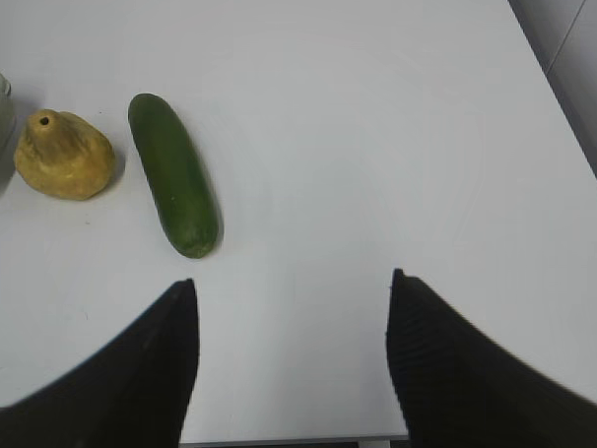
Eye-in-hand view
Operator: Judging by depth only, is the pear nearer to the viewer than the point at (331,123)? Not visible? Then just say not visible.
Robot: yes
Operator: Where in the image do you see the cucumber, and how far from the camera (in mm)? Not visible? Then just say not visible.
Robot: (173,174), 367 millimetres
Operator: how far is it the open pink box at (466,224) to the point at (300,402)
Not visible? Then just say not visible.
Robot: not visible
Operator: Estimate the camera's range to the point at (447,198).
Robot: 404 millimetres
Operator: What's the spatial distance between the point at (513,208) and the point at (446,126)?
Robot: 101 millimetres
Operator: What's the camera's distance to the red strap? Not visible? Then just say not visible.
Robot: not visible
